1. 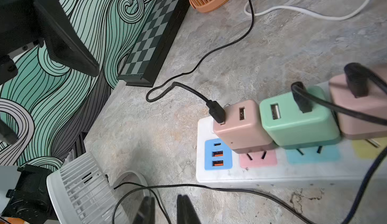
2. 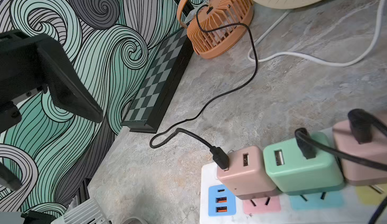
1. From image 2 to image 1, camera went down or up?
Down
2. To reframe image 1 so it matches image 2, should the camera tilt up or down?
Up
